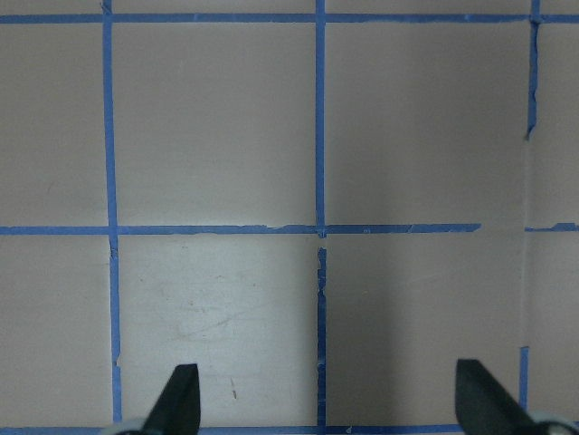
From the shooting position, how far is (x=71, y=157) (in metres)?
0.481

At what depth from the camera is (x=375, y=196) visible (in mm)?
487

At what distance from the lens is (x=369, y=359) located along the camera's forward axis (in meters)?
0.498

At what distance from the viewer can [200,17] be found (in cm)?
47.4

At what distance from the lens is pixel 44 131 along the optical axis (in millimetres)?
479

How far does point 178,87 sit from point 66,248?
8.94 inches

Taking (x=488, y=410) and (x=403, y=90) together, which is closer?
(x=488, y=410)

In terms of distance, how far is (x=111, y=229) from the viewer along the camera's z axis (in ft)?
1.594

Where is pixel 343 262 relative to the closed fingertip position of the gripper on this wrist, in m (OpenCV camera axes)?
(0.048, -0.007, 0.331)

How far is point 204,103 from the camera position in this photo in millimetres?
479

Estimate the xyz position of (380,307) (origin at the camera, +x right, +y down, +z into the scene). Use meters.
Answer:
(0.104, 0.104, 0.495)

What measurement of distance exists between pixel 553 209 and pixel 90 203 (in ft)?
1.764

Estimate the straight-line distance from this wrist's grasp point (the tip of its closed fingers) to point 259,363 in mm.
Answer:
359

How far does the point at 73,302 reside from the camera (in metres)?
0.490

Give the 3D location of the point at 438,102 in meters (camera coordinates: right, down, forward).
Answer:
(0.168, -0.134, 0.482)

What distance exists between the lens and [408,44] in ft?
1.569

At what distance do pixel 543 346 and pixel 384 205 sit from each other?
0.840 feet

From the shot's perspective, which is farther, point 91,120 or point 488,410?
point 91,120

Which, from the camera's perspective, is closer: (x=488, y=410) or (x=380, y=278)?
(x=488, y=410)

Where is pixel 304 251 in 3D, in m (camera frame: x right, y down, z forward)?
(0.014, 0.038, 0.490)

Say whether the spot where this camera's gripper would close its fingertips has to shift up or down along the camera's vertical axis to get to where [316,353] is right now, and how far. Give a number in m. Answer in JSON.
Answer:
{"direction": "down", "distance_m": 0.102}

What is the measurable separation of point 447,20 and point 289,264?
0.332m

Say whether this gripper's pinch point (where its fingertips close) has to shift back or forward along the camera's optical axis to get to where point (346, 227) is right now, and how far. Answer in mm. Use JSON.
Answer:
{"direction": "forward", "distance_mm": 329}

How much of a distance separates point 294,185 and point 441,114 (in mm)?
187

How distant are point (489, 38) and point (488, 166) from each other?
0.145 metres
